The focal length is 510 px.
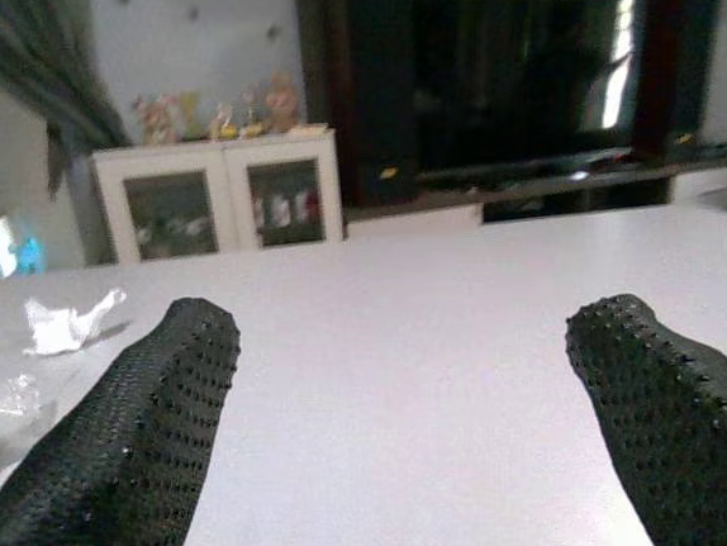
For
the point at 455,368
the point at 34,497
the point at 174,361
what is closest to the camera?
the point at 34,497

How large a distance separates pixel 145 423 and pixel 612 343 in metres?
0.075

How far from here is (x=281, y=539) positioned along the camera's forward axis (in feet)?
0.893

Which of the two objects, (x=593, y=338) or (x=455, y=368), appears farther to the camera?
(x=455, y=368)

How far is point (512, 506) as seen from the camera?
281 mm

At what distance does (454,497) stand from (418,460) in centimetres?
3.9

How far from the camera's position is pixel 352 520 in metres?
0.281

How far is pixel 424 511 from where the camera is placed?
28.3 cm

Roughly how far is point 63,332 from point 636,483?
0.583 meters

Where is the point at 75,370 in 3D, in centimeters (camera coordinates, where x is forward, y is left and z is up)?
(48.2, 27.2, -9.2)

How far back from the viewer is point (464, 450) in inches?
12.99

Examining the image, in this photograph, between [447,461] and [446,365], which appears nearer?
[447,461]

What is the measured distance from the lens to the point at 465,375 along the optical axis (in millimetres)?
421

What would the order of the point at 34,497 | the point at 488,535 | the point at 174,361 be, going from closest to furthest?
1. the point at 34,497
2. the point at 174,361
3. the point at 488,535

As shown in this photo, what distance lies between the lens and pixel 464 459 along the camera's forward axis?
12.62 inches

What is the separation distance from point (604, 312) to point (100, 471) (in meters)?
0.084

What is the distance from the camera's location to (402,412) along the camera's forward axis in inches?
14.83

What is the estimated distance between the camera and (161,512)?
6.8 cm

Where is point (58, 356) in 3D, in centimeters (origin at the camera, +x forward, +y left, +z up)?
(51.4, 30.6, -8.4)

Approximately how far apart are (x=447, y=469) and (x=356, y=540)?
0.246 feet

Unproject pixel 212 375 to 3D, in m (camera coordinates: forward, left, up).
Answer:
(0.089, 0.026, -0.018)

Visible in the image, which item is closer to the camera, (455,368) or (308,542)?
(308,542)

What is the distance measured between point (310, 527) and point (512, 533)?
4.26 inches
